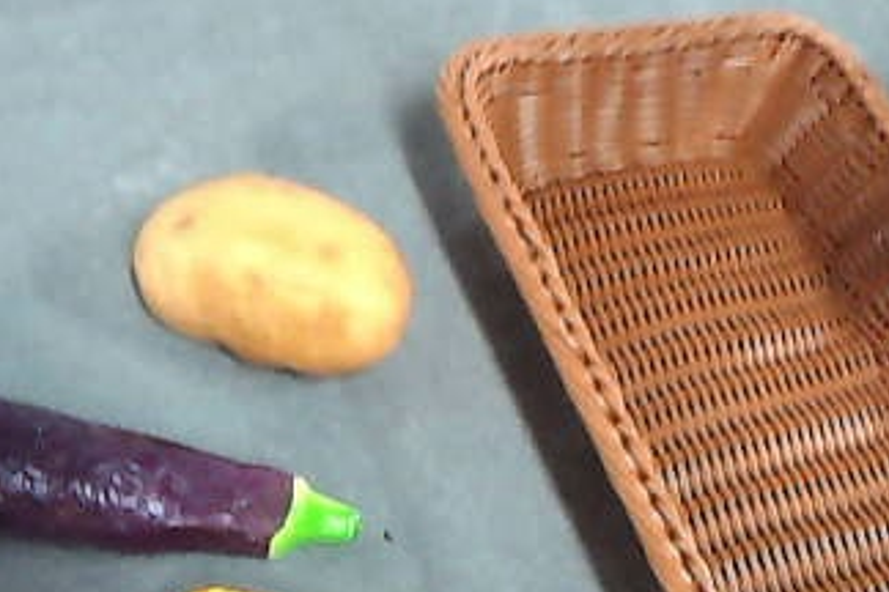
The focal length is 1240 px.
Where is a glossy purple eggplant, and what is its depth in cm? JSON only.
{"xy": [26, 470], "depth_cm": 36.5}
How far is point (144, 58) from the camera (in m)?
0.50
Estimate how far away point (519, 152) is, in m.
0.50
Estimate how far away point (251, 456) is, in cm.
42.2
